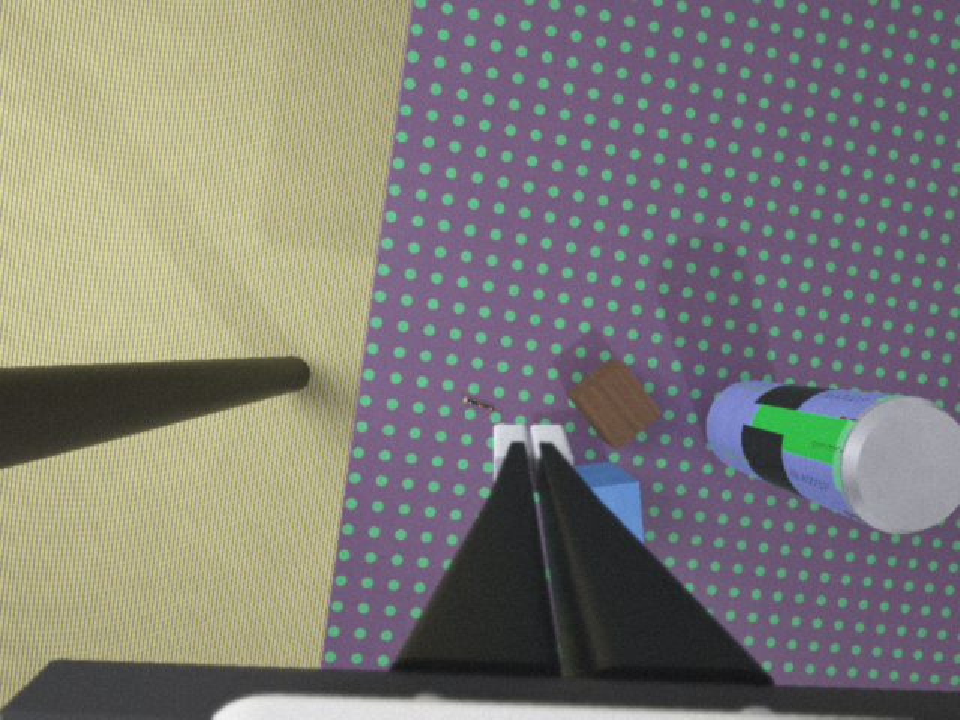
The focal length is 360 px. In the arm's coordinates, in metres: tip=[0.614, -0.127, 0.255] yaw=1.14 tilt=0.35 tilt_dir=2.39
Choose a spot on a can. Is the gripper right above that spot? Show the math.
Can: at (843, 450)
Spot straight below the gripper: (482, 385)
Offset right in the image ≈ 0.182 m
Offset up in the image ≈ -0.024 m
Image right, in the arm's axes = (cos(yaw), sin(yaw)) = (cos(1.14), sin(1.14)) = (0.418, 0.909)
Image up, in the arm's axes = (-sin(yaw), cos(yaw)) = (-0.909, 0.418)
Move = offset right × image right + offset up × image up = 0.182 × (0.418, 0.909) + (-0.024) × (-0.909, 0.418) = (0.098, 0.155) m
Goal = tip + move = (0.614, -0.127) + (0.098, 0.155) = (0.712, 0.028) m
Distance to move = √(0.098² + 0.155²) = 0.183 m
Lined up (within 0.02 m)? 0.183 ≥ 0.02, so no
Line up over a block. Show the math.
Block: at (614, 404)
Spot straight below the gripper: (482, 385)
Offset right in the image ≈ 0.094 m
Offset up in the image ≈ -0.012 m
Image right, in the arm's axes = (cos(yaw), sin(yaw)) = (cos(1.14), sin(1.14)) = (0.418, 0.909)
Image up, in the arm's axes = (-sin(yaw), cos(yaw)) = (-0.909, 0.418)
Move = offset right × image right + offset up × image up = 0.094 × (0.418, 0.909) + (-0.012) × (-0.909, 0.418) = (0.050, 0.080) m
Goal = tip + move = (0.614, -0.127) + (0.050, 0.080) = (0.664, -0.047) m
Distance to move = √(0.050² + 0.080²) = 0.094 m
Lined up already (within 0.02 m)? 0.094 ≥ 0.02, so no
